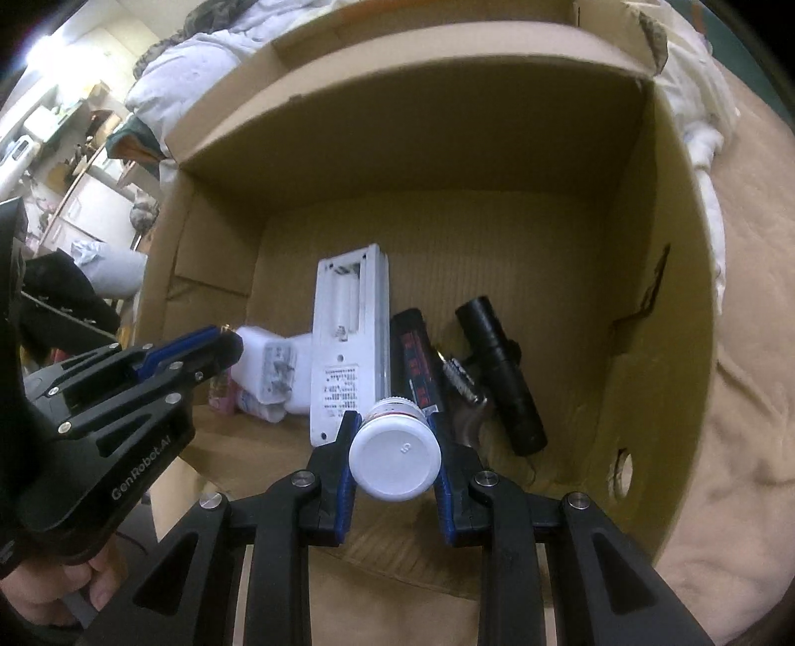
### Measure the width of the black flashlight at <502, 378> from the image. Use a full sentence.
For the black flashlight at <502, 378>, the width is 22 mm.

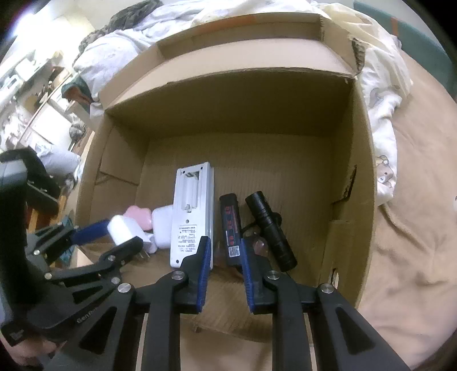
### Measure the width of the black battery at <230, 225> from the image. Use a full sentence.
For the black battery at <230, 225>, the width is 18 mm.

